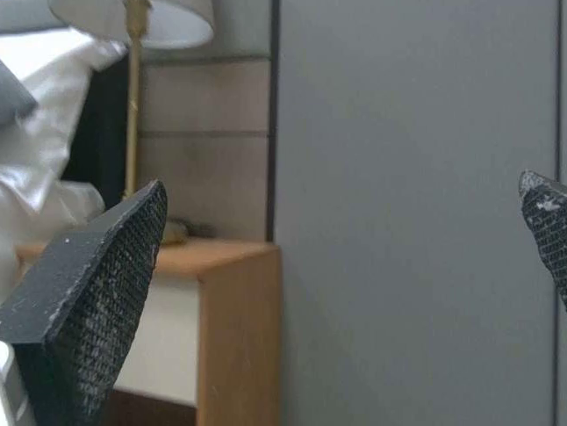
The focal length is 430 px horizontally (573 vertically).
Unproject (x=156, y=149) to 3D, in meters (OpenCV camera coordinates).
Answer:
(-0.307, -0.116, 1.049)

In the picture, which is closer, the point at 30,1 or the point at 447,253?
the point at 447,253

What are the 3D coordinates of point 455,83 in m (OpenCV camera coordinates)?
(0.317, -0.180, 0.761)

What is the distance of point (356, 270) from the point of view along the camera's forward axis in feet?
2.92

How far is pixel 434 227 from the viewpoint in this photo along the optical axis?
82.4cm

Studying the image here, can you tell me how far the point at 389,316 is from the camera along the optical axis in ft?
2.86

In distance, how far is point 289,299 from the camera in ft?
3.07

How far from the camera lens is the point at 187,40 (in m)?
0.97

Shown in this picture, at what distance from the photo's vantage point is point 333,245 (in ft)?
2.96

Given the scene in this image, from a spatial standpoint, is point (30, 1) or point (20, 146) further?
point (30, 1)

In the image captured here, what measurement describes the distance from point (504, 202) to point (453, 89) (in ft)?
0.61

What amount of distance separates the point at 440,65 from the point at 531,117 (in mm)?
174

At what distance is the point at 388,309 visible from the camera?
0.87 meters

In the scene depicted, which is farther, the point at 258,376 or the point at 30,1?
the point at 30,1

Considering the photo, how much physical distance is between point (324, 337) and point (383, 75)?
424 millimetres

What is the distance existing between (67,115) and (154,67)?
213 mm

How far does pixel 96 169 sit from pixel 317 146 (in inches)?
20.81

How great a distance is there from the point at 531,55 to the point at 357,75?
312 millimetres

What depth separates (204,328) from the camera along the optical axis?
0.66 meters

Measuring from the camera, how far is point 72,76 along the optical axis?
95.5 cm

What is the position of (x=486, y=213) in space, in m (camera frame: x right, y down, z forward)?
(0.384, 0.001, 0.785)
